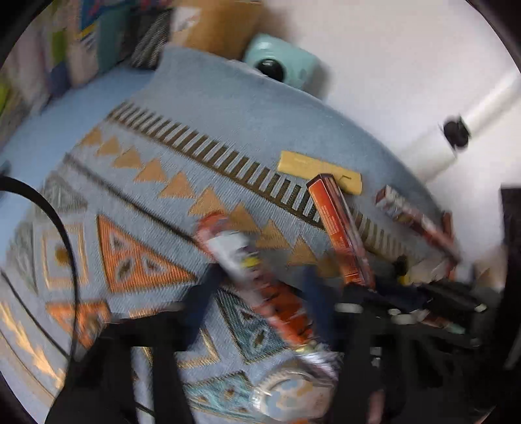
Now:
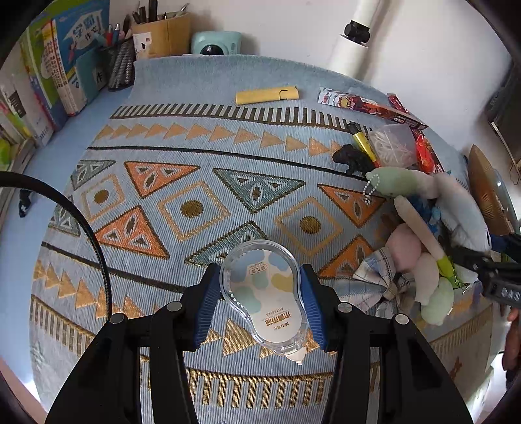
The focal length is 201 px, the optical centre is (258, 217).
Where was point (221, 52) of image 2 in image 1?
[283, 76]
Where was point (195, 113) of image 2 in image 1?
[216, 163]
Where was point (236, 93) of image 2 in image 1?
[284, 150]
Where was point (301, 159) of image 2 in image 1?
hidden
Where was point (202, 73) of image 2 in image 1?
[247, 97]
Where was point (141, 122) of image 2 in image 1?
[139, 145]
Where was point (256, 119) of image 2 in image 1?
[294, 209]
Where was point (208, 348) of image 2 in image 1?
out of view
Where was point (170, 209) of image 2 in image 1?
hidden
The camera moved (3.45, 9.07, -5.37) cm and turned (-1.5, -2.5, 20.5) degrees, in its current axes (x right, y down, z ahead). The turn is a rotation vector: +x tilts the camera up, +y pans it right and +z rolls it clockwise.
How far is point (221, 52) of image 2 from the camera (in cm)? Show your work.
Same point in image 1: (283, 76)
Lens distortion: too large to triangulate
Depth ≈ 22.0 cm
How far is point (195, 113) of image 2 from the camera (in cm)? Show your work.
Same point in image 1: (216, 163)
Lens distortion: too large to triangulate
Depth ≈ 20.9 cm
